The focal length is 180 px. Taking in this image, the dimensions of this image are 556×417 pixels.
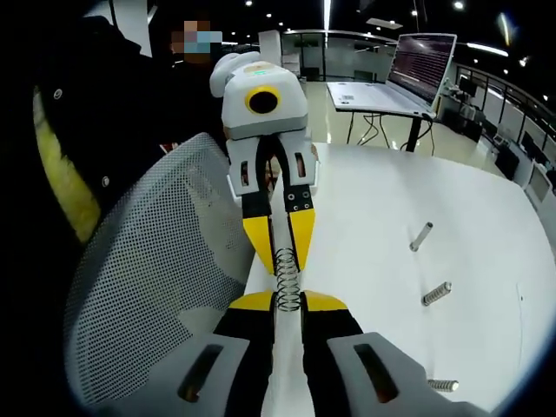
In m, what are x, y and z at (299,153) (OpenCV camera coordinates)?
(0.013, -0.055, 0.163)

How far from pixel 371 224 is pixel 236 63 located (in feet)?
0.95

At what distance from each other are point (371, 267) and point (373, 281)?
22 millimetres

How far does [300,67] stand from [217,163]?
6.64 metres

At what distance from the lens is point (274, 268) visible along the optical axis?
141 millimetres

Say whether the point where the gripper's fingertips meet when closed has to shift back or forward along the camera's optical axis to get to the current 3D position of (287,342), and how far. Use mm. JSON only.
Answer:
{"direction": "forward", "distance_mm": 50}

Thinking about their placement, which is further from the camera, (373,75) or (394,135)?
(373,75)

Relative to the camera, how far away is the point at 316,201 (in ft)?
1.08

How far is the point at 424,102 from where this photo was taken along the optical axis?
29.3 cm

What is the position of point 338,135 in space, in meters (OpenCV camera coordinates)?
(0.703, -1.020, 2.228)

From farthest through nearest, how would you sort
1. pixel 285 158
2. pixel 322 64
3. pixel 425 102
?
pixel 322 64, pixel 425 102, pixel 285 158

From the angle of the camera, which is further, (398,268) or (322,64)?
(322,64)

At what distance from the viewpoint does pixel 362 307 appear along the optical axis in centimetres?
19.5

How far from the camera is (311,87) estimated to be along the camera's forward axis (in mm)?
4794

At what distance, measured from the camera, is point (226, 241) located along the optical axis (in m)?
0.26

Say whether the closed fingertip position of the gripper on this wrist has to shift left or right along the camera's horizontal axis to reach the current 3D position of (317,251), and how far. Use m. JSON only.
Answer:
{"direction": "right", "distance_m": 0.042}

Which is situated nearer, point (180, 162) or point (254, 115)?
point (254, 115)

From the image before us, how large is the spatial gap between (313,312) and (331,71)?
6.52 meters

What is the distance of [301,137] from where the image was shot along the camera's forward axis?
16.6cm

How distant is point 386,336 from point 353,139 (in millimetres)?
2428

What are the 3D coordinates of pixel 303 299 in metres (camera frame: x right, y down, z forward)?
(0.011, 0.052, 0.101)

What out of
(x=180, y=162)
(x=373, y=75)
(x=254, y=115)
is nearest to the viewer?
(x=254, y=115)

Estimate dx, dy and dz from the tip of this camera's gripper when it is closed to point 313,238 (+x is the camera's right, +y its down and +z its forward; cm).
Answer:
(3.8, -2.3, 15.0)

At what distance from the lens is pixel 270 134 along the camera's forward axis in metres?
0.17

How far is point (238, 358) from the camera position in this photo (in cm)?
4.6

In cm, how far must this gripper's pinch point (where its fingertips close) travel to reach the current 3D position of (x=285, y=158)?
11.9

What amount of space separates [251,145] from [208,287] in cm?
18.6
